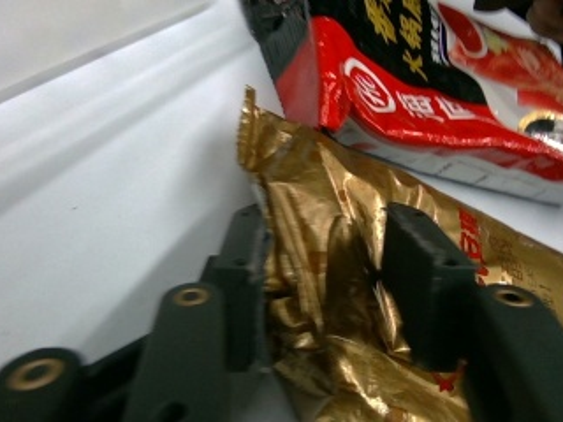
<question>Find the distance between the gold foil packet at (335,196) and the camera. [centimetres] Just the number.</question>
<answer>9.8</answer>
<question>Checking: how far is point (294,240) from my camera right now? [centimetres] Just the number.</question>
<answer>9.1</answer>
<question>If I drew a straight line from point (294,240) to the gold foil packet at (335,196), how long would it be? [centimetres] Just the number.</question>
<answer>1.7</answer>
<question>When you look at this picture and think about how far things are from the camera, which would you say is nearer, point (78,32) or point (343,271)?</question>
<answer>point (343,271)</answer>
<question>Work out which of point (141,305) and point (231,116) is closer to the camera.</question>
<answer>point (141,305)</answer>
